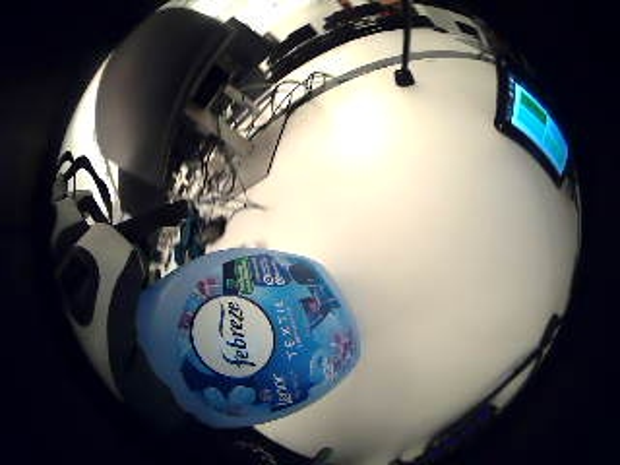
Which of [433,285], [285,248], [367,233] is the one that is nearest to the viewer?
[433,285]

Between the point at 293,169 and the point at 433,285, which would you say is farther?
the point at 293,169

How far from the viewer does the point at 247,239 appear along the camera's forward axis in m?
0.269

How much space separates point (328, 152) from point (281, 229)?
0.464 feet

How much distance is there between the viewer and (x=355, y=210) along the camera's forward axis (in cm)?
16.3

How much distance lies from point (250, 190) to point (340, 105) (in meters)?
0.264

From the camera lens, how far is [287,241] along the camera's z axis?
0.678ft

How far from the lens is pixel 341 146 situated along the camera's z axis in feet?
0.667

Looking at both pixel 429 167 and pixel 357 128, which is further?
pixel 357 128

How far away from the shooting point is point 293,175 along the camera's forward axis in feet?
0.800

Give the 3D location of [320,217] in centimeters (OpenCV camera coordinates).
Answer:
(0.8, -0.8, 18.7)

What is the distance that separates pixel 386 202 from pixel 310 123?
0.791 feet

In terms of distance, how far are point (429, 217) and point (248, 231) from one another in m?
0.285

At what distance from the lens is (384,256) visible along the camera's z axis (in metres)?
0.131

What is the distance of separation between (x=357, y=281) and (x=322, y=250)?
5.4cm

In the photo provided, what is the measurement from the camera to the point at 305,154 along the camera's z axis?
24.5 centimetres

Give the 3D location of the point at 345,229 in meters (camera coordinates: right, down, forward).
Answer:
(0.035, 0.006, 0.163)

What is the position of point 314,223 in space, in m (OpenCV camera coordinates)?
(0.000, 0.000, 0.189)

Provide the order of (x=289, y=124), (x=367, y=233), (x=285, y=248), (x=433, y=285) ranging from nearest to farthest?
(x=433, y=285) → (x=367, y=233) → (x=285, y=248) → (x=289, y=124)

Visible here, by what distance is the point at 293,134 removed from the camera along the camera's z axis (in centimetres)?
28.8

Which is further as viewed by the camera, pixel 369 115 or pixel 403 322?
pixel 369 115

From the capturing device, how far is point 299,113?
0.312 m

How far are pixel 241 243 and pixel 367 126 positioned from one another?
1.011 feet
